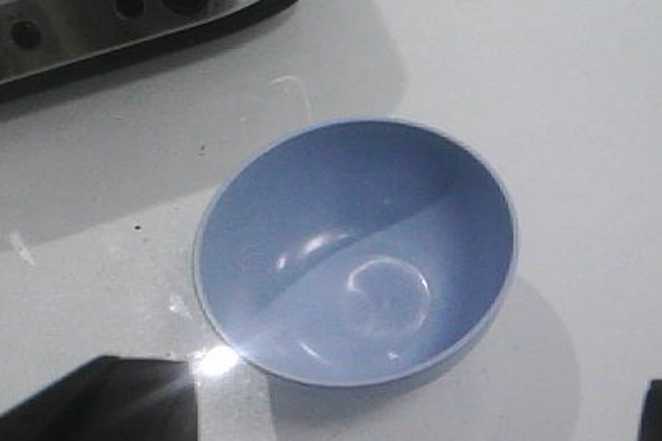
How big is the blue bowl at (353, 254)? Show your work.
True span ~ 13.1 cm
Edge pixels: (196, 253), (514, 253)
Span in pixels = 514 - 196 = 318 px
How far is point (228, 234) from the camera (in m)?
0.36
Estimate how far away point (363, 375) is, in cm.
35.8
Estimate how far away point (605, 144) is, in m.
0.43
